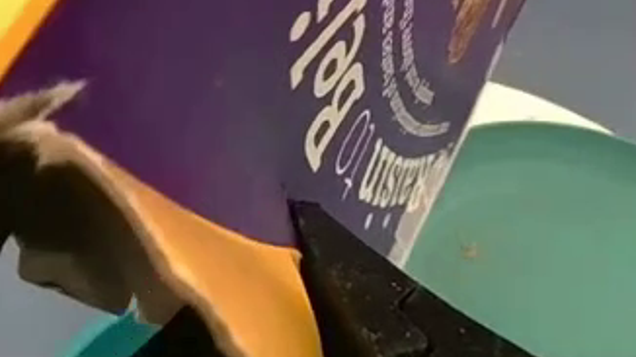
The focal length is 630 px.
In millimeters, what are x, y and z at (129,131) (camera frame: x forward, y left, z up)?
(66, 20, 5)

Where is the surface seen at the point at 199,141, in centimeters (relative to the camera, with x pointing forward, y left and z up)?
(7.8, 1.5, 0.5)

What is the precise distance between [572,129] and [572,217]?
2.20 inches

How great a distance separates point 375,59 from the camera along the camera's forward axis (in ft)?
0.376

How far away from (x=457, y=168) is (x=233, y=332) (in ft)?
1.148

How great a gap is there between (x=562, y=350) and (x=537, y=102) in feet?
0.628

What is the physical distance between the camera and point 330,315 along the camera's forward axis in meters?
0.077

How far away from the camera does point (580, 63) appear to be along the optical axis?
20.70 inches

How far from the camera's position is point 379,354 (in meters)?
0.064

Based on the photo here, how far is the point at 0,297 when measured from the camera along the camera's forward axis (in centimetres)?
30.7

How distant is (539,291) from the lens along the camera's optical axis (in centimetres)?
37.2

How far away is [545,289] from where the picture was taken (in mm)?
373

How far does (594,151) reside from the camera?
0.419m

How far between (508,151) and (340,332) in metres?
0.359

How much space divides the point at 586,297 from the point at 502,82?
17.9cm

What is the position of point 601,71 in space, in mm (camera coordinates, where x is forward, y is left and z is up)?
(523, -220, 85)

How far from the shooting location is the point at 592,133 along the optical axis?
0.418 m

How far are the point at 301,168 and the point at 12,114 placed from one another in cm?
5.9
